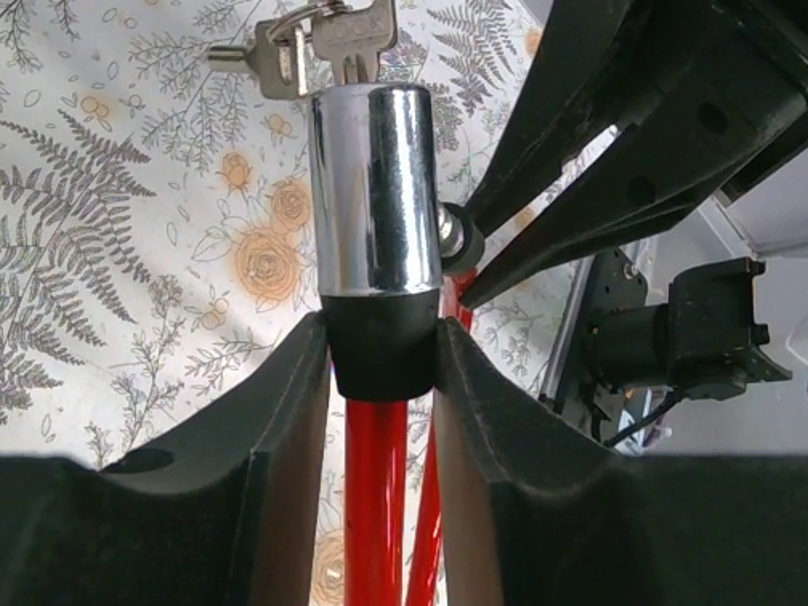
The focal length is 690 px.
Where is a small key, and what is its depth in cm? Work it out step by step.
Pixel: (353, 36)
Endpoints: (312, 32), (396, 23)
Size in the image = sqrt((396 - 312)**2 + (32 - 23)**2) = 84 px
True size ~ 1.9 cm
Distance = focal length * true size / size in the image = 690 * 1.9 / 84 = 15.6 cm
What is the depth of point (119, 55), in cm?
36.2
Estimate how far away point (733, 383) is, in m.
0.457
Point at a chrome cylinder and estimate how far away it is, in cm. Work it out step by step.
Pixel: (372, 169)
Endpoints: (367, 83), (381, 296)
Size in the image = sqrt((381 - 367)**2 + (296 - 83)**2) = 213 px
True size ~ 3.7 cm
Distance = focal length * true size / size in the image = 690 * 3.7 / 213 = 12.0 cm
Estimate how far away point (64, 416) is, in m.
0.305
